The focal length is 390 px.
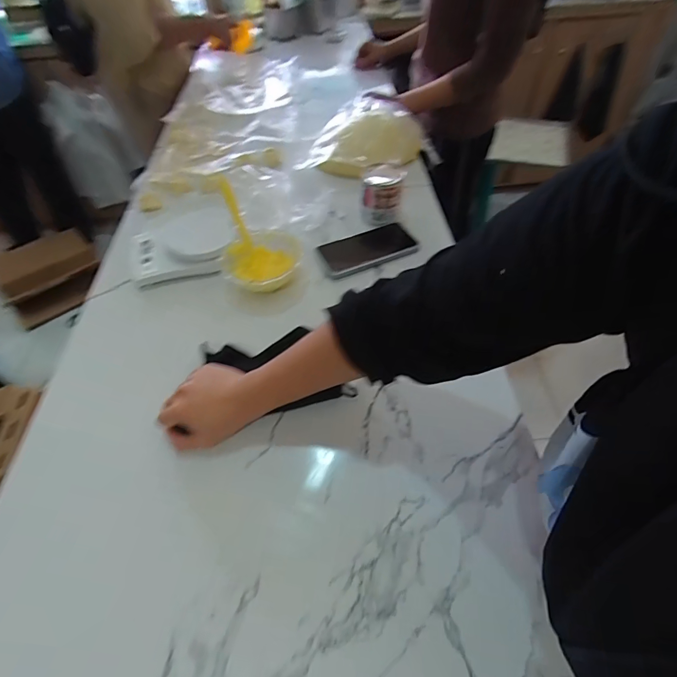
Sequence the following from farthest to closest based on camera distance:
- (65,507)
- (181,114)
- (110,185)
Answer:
(110,185)
(181,114)
(65,507)

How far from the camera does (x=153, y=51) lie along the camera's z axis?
3.537 feet

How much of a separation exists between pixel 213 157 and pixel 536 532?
0.850 metres

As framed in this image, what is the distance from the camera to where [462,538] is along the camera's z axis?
0.384m

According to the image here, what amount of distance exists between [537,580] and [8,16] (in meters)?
2.243

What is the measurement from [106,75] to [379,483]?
4.329 ft

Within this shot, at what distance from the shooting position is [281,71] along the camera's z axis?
1.043m

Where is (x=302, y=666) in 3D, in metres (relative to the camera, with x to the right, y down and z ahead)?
(-0.031, 0.278, 0.332)

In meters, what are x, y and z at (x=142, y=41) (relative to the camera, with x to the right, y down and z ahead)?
(-0.516, -0.783, 1.032)

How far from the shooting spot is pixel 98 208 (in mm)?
1814

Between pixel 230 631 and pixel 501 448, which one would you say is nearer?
pixel 230 631

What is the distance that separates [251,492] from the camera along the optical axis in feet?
1.395

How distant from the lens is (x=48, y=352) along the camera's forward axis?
1654 millimetres

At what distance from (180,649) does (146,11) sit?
4.303 ft

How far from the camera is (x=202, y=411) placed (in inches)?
17.09

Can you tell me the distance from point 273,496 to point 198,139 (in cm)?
78.8

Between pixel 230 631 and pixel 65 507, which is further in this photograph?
pixel 65 507

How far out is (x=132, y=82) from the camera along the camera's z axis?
111.1 cm

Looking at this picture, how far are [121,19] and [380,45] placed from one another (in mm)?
660

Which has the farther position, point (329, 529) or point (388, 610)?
point (329, 529)

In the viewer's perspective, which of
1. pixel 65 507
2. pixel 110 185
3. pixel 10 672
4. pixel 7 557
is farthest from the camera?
pixel 110 185

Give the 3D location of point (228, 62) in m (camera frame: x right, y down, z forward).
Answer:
(-0.304, -0.762, 1.078)

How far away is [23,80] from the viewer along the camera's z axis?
1.344 metres
